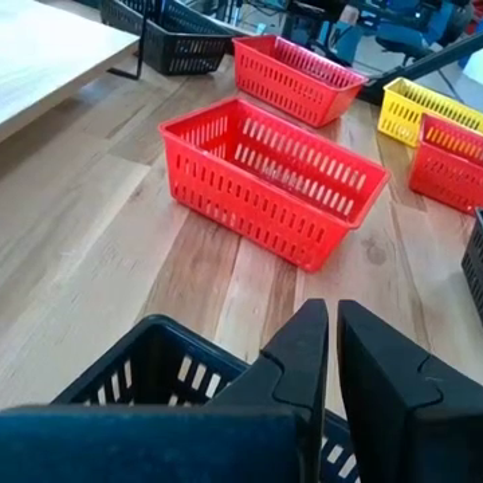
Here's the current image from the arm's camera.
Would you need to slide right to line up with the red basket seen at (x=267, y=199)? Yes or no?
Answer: No.
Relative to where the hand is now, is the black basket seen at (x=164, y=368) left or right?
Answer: Left.
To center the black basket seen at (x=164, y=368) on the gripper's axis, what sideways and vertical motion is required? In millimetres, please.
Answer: Left 66 mm, then down 52 mm.
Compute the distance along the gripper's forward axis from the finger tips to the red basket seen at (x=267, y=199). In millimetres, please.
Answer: 189 mm.
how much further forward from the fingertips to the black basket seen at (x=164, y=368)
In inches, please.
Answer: 2.1 in.
